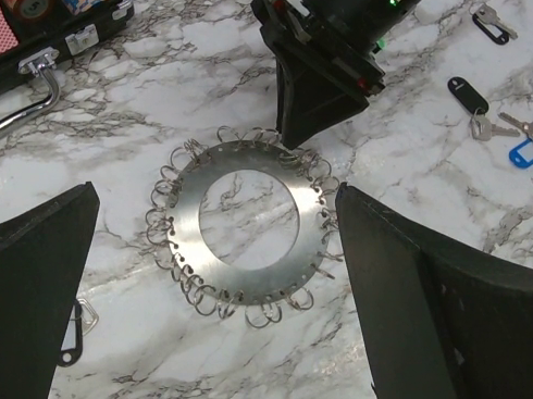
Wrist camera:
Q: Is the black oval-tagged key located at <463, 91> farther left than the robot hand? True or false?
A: false
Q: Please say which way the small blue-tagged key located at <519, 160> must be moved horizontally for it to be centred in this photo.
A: left
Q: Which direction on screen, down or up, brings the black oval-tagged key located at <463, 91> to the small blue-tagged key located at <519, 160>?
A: down
